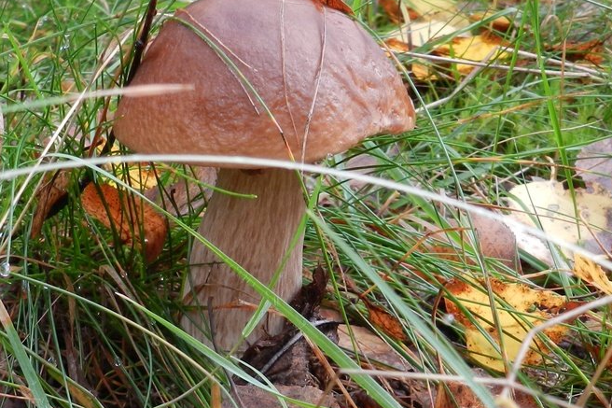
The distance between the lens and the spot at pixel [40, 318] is 0.344 metres.
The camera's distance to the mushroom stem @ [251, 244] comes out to 0.356 metres.
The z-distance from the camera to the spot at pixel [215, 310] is 0.358 metres.
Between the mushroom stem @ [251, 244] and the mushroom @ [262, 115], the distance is 0.058 metres.
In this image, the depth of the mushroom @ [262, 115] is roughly 0.304 metres.
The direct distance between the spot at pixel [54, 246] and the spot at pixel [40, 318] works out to 0.020 metres.
